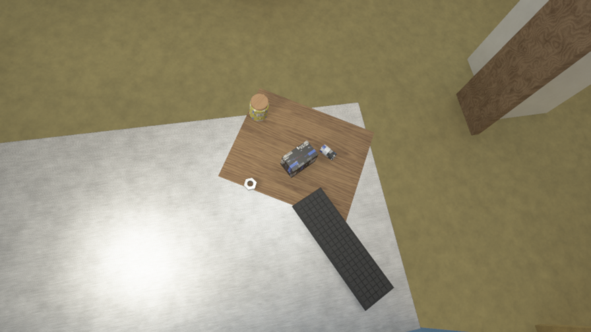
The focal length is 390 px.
Q: Camera distance of the point at (400,246)? Tell me briefly.
A: The camera is 2.13m from the point at (400,246).
Q: Say the depth of the point at (80,52). Tell me briefly.
A: The point at (80,52) sits about 2.28m away.
Q: Let me know whether the keyboard @ (343,248) is farther from the camera than 2m.
A: No
Q: Roughly how far is the battery @ (328,152) from the jar @ (258,107) in the actual scene? Tell me briefly.
A: I get 0.31m.
Q: Which of these is closer to the viewer: the point at (479,101) or the point at (351,262)? Tell me briefly.
A: The point at (351,262), by the look of it.
